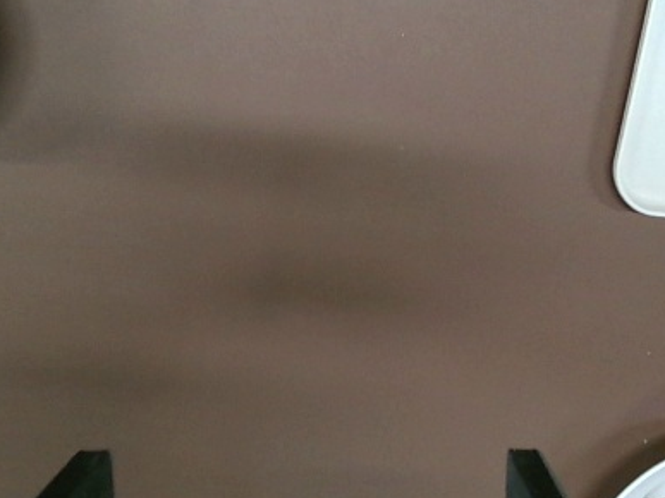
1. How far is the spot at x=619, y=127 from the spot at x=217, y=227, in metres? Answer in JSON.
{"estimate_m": 0.271}
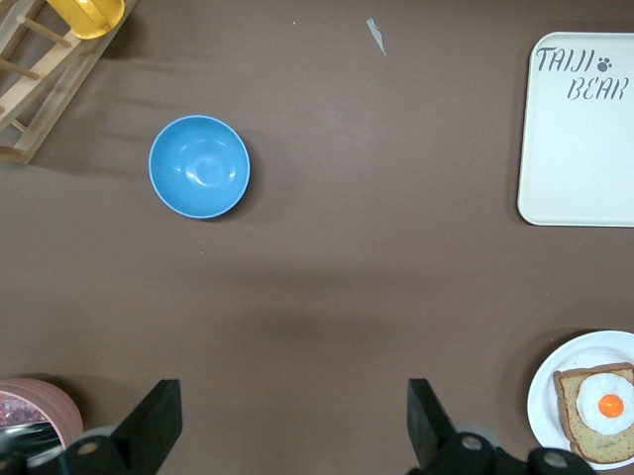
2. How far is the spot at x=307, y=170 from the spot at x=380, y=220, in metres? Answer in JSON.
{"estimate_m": 0.129}
